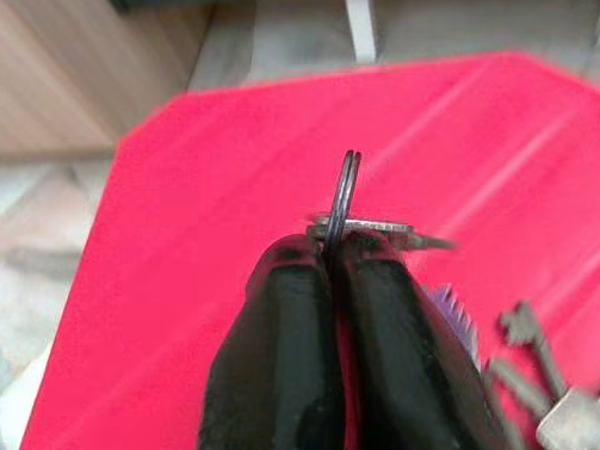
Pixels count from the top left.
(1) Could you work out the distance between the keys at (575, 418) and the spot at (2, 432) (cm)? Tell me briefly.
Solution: 80.4 cm or so.
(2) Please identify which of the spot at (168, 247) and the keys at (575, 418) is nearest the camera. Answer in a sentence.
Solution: That's the keys at (575, 418).
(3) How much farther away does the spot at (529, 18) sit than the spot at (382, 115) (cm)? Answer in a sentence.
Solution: The spot at (529, 18) sits 62.2 cm further back.
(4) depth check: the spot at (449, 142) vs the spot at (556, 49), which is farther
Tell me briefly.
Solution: the spot at (556, 49)
